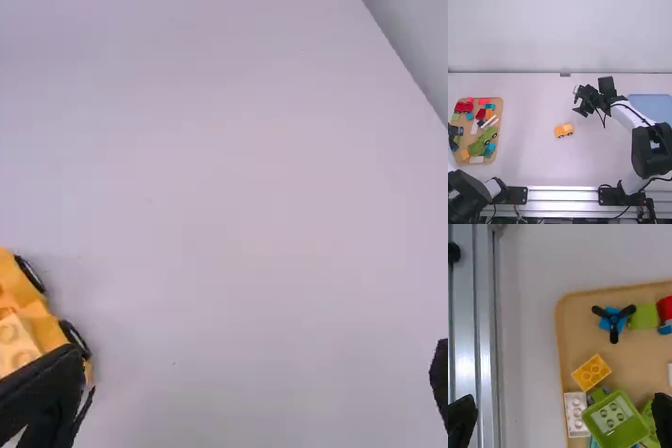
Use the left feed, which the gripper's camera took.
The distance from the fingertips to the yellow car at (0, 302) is 0.177m.
